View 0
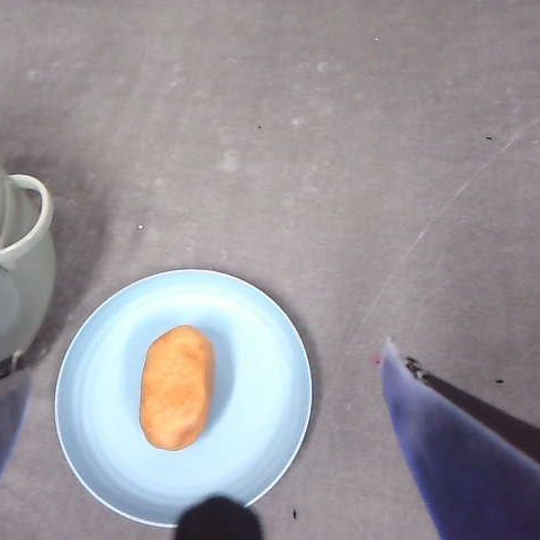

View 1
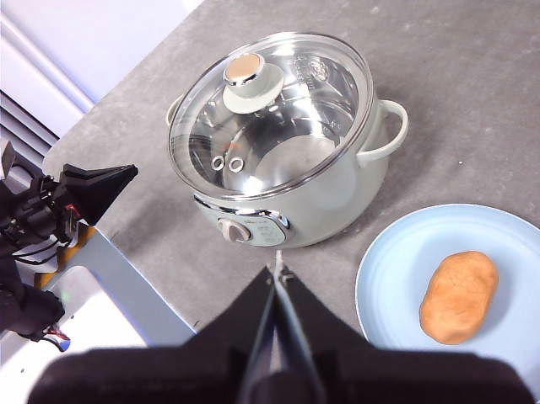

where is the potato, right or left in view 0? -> left
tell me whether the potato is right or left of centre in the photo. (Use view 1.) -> right
